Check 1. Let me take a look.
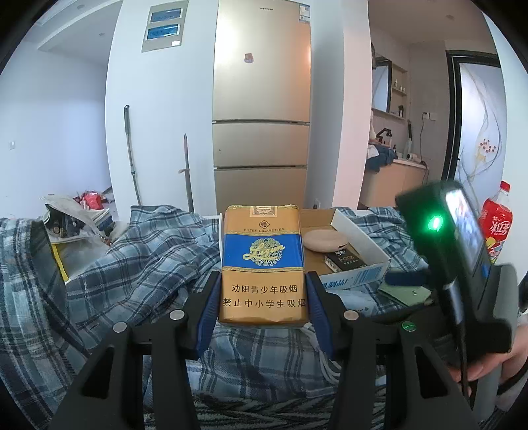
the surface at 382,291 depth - 25 centimetres
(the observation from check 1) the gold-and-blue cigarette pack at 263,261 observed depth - 12 centimetres
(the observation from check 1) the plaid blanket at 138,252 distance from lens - 26 centimetres
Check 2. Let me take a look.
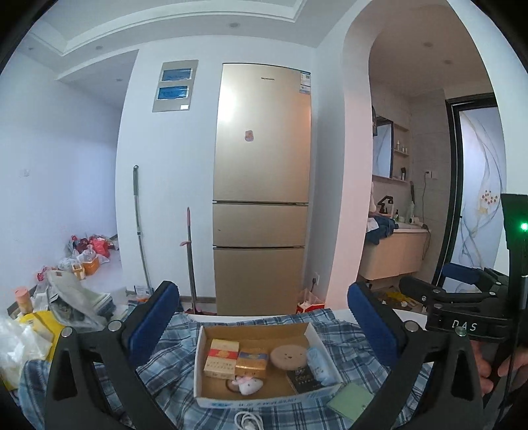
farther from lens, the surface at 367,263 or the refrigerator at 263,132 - The surface at 367,263
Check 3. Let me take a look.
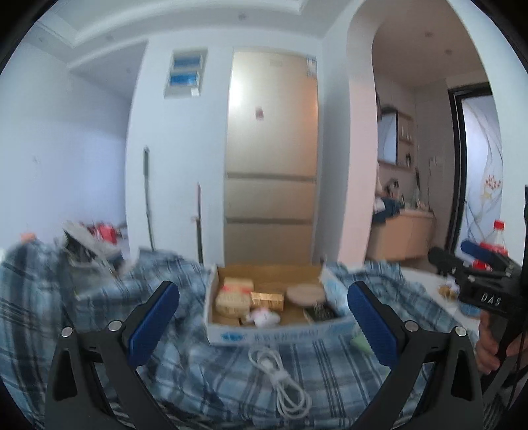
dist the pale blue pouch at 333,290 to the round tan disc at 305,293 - 5 centimetres
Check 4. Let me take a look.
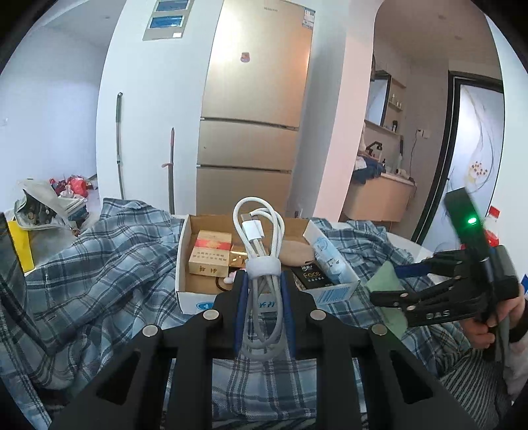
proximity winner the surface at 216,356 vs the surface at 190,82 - The surface at 216,356
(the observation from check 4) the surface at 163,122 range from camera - 123 centimetres
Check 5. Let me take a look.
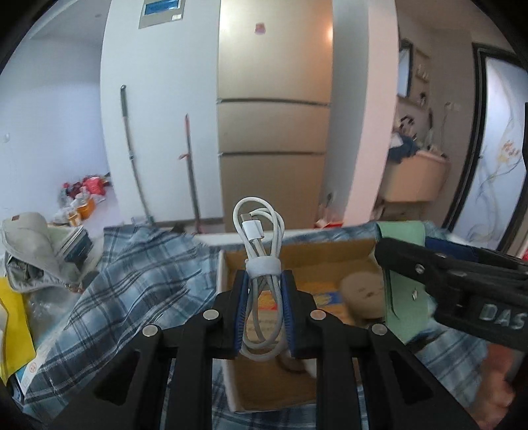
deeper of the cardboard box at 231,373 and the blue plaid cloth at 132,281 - The blue plaid cloth
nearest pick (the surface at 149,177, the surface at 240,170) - The surface at 240,170
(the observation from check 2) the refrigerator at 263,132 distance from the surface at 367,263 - 120 centimetres
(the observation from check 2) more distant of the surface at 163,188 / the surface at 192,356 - The surface at 163,188
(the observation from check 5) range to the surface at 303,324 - 7 centimetres
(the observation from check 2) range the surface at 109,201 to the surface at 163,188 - 223 centimetres
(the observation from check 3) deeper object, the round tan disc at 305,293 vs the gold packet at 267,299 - The round tan disc
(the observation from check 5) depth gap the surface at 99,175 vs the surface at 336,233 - 192 centimetres
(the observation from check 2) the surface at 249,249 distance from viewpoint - 112 centimetres
